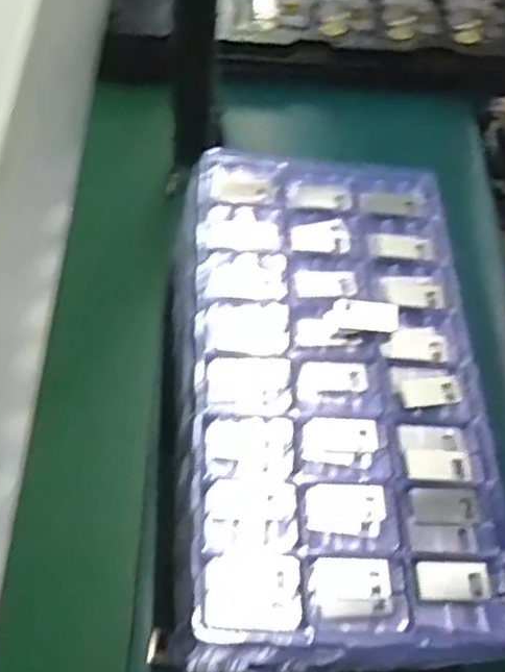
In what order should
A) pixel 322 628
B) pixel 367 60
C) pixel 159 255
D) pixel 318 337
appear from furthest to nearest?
1. pixel 367 60
2. pixel 159 255
3. pixel 318 337
4. pixel 322 628

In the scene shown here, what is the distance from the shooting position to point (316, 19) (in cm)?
86.8

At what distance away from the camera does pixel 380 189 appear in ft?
1.961

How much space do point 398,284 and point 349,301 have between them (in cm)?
5.3

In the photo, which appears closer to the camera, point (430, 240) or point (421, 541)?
point (421, 541)

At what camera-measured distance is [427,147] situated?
2.758 ft

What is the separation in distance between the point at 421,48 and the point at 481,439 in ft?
1.871

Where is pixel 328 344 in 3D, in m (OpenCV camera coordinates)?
(0.056, 0.007, 0.501)

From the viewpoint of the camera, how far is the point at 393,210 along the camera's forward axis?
22.88 inches

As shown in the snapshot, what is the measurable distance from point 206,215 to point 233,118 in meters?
0.337

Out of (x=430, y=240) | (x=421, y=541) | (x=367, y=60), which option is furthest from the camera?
(x=367, y=60)

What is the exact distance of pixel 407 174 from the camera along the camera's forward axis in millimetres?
594

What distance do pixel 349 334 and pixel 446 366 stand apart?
0.245 ft

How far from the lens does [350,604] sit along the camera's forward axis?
0.400m

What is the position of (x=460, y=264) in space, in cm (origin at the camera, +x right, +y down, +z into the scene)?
(21.4, -7.4, 70.8)

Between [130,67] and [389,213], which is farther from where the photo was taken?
[130,67]

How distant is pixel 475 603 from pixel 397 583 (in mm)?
53

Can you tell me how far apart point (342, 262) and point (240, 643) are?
29.8 centimetres

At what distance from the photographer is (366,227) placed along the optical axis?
0.565 m

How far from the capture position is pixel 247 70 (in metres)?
0.808

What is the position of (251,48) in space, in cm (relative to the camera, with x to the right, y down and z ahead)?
(-0.2, -34.1, 80.5)

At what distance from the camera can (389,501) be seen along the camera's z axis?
431 mm

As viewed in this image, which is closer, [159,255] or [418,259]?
[418,259]
